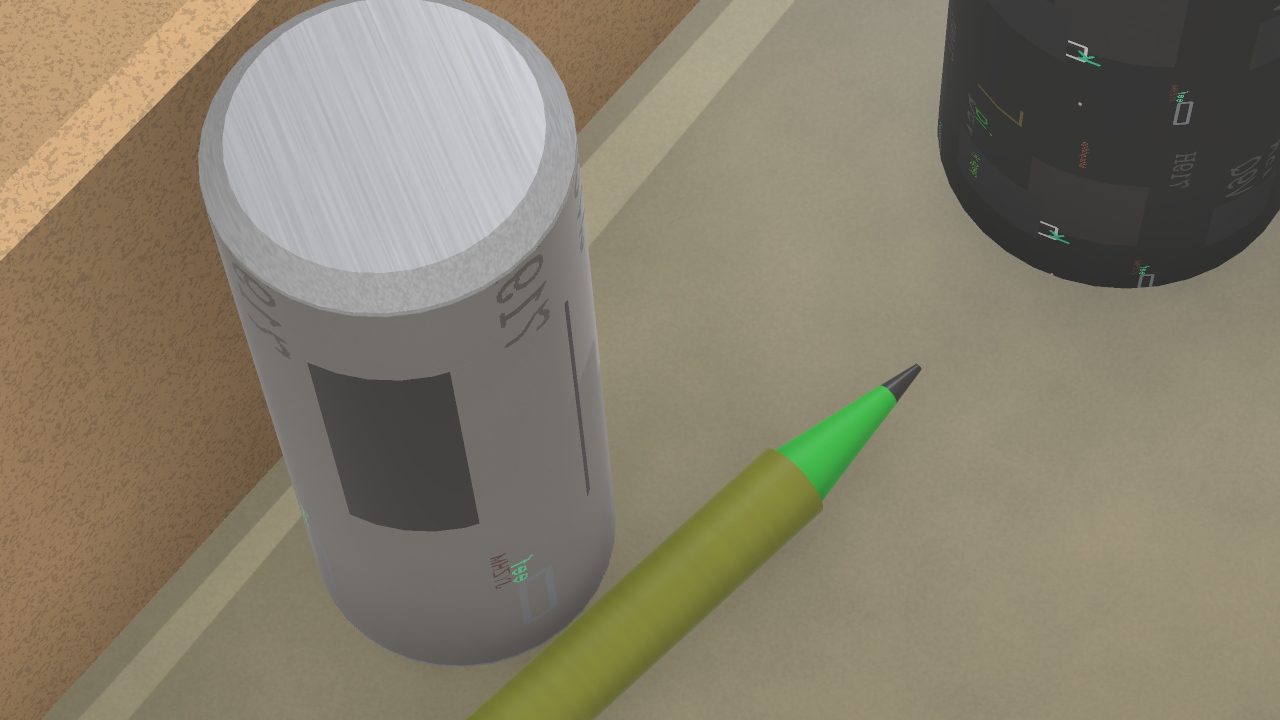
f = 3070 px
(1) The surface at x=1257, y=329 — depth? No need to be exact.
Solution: 558 millimeters.
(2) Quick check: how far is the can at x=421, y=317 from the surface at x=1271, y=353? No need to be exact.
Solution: 198 millimeters.
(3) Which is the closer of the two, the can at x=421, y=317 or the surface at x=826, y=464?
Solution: The can at x=421, y=317.
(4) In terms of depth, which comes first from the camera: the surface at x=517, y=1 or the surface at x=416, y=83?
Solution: The surface at x=416, y=83.
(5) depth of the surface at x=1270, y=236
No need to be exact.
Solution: 567 millimeters.
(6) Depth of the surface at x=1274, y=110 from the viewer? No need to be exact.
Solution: 515 millimeters.
